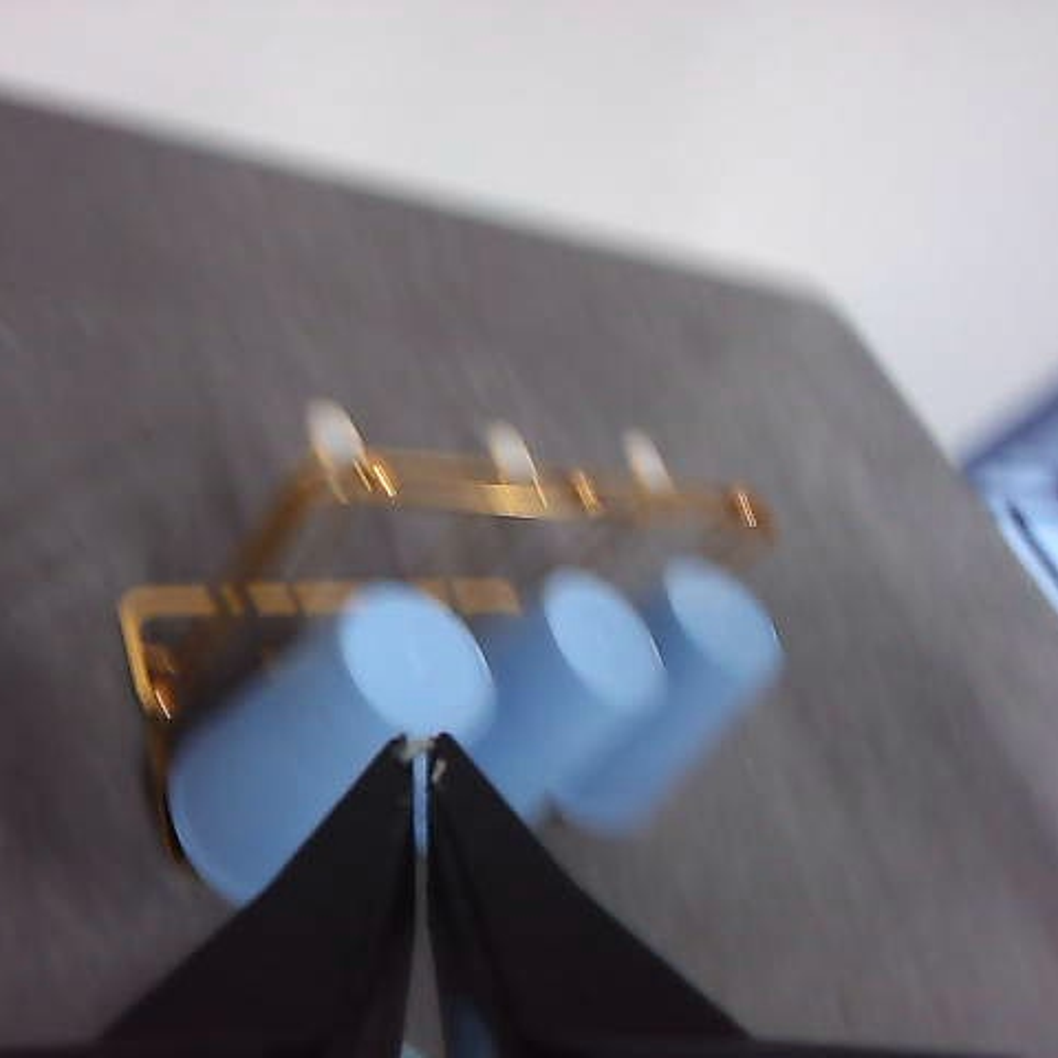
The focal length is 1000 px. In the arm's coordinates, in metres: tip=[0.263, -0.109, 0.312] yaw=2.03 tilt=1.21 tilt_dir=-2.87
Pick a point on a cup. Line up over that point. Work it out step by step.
Cup: pixel (391, 671)
Spot straight below the gripper: below the picture
Offset right in the picture ≈ 0.053 m
Offset up in the picture ≈ 0.125 m
Picture right, in the arm's axes = (cos(yaw), sin(yaw)) = (cos(2.03), sin(2.03)) = (-0.443, 0.896)
Picture up, in the arm's axes = (-sin(yaw), cos(yaw)) = (-0.896, -0.443)
Move = offset right × picture right + offset up × picture up = 0.053 × (-0.443, 0.896) + 0.125 × (-0.896, -0.443) = (-0.135, -0.008) m
Target = tip + move = (0.263, -0.109) + (-0.135, -0.008) = (0.128, -0.117) m
Distance to move = √((-0.135)² + (-0.008)²) = 0.135 m
Lined up to begin with (within 0.02 m)? 0.135 ≥ 0.02, so no
